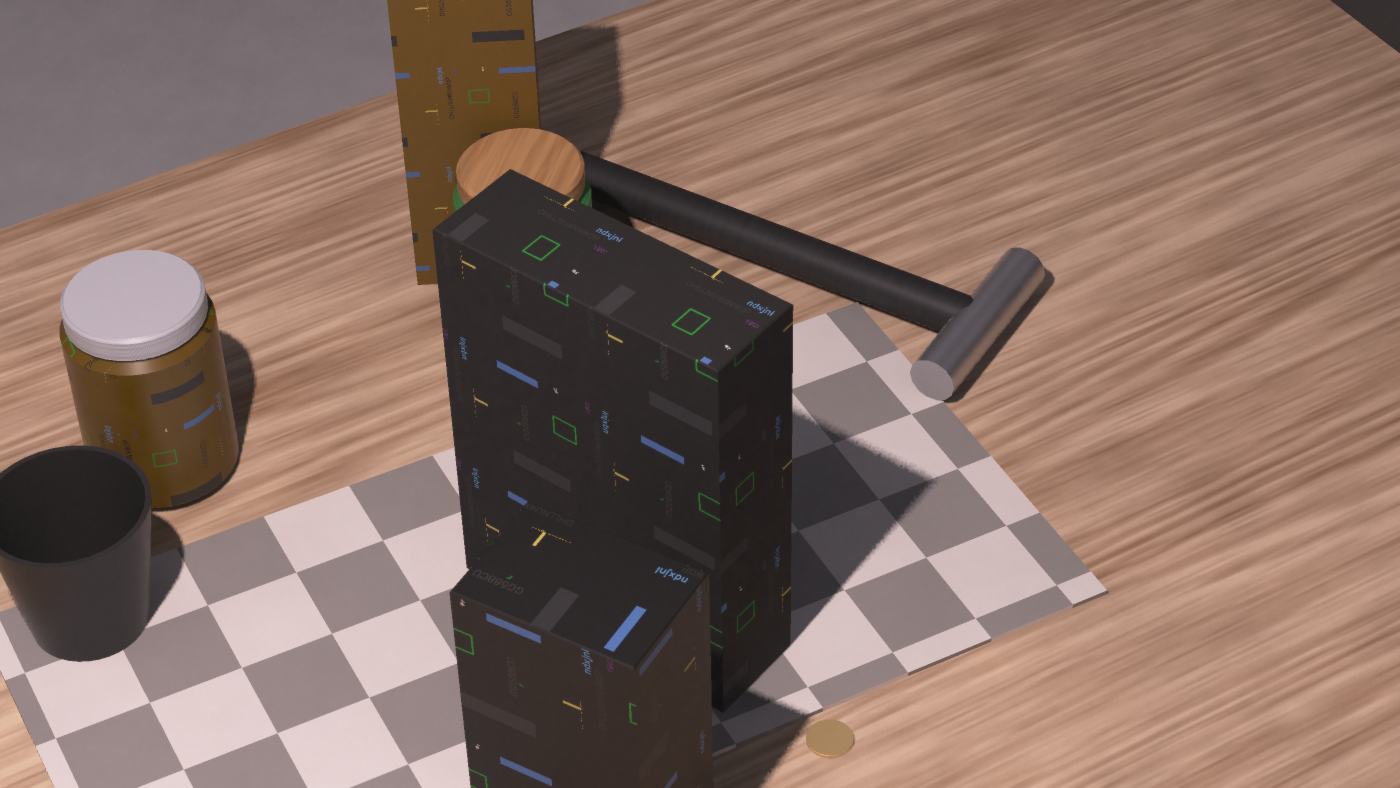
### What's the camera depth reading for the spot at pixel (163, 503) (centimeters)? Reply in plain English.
It's 153 cm away.

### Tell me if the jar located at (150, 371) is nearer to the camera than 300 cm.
Yes.

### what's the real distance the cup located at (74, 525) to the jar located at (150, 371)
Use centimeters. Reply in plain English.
9 cm or so.

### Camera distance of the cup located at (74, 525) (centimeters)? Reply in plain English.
About 147 cm from the camera.

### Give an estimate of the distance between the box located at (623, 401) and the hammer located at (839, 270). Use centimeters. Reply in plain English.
Approximately 34 cm.

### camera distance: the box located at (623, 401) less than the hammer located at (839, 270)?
Yes.

